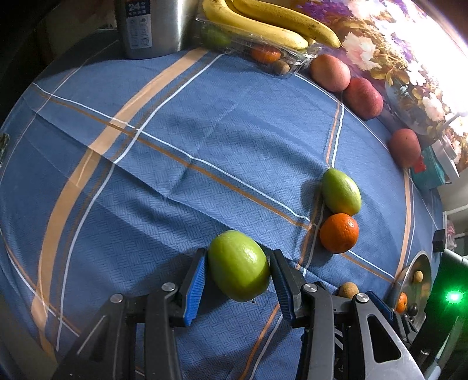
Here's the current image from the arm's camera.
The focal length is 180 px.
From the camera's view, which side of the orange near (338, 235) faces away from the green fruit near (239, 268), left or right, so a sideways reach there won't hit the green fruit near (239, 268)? right
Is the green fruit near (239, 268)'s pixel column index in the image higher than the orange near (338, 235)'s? no
